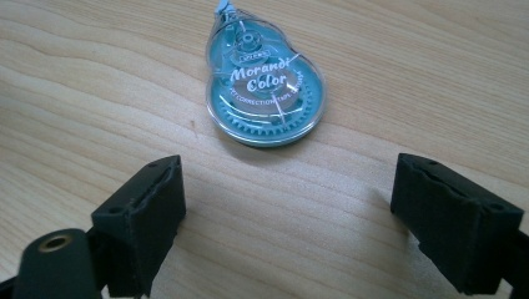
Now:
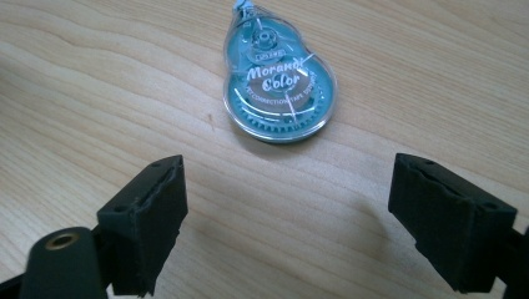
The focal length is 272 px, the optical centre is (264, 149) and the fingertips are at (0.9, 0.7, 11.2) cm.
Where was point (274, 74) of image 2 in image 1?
[259, 75]
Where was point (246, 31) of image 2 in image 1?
[229, 34]
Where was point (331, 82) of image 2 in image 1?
[319, 82]
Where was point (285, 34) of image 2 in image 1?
[269, 36]
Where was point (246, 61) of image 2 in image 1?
[229, 64]
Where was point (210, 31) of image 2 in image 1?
[191, 37]
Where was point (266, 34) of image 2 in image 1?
[249, 35]
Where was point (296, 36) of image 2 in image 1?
[281, 38]
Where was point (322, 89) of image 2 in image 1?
[310, 89]
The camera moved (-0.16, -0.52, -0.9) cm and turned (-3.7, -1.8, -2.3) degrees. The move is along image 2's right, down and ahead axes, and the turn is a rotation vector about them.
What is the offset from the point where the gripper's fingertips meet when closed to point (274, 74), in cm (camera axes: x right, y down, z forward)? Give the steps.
Match in image 1: (259, 75)
Lens distortion: small
Corrected for the turn = (259, 75) rotated by (3.7, 1.8, 2.3) degrees = (271, 56)
Shift in y = 56 - 74 = -18 px
Pixels from centre = 56 - 149 = -93 px
Depth = (focal length * move down - pixels from centre * move ahead) / shift = (272 * (-0.52) - (-93) * (-0.9)) / (-18) = (-141.44 - 83.7) / (-18) = -225.14 / (-18) = 12.5 cm
Right of the camera = (x - centre x) * depth / focal length = (274 - 264) * 12.5 / 272 = 0.5 cm
Down from the camera = (y - centre y) * depth / focal length = (74 - 149) * 12.5 / 272 = -3.4 cm
From the fingertips = (right, down, depth) - fingertips = (0.5, -3.4, 12.5) - (0.9, 0.7, 11.2) = (-0.4, -4.1, 1.3) cm
Between the fingers? no
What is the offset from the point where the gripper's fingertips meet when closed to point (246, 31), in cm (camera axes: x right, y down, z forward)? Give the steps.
Match in image 1: (229, 34)
Lens distortion: small
Corrected for the turn = (229, 34) rotated by (3.7, 1.8, 2.3) degrees = (242, 12)
Shift in y = 12 - 31 = -19 px
Pixels from centre = 12 - 149 = -137 px
Depth = (focal length * move down - pixels from centre * move ahead) / shift = (272 * (-0.52) - (-137) * (-0.9)) / (-19) = (-141.44 - 123.3) / (-19) = -264.74 / (-19) = 13.9 cm
Right of the camera = (x - centre x) * depth / focal length = (246 - 264) * 13.9 / 272 = -0.9 cm
Down from the camera = (y - centre y) * depth / focal length = (31 - 149) * 13.9 / 272 = -6.0 cm
From the fingertips = (right, down, depth) - fingertips = (-0.9, -6.0, 13.9) - (0.9, 0.7, 11.2) = (-1.8, -6.7, 2.7) cm
Between the fingers? no
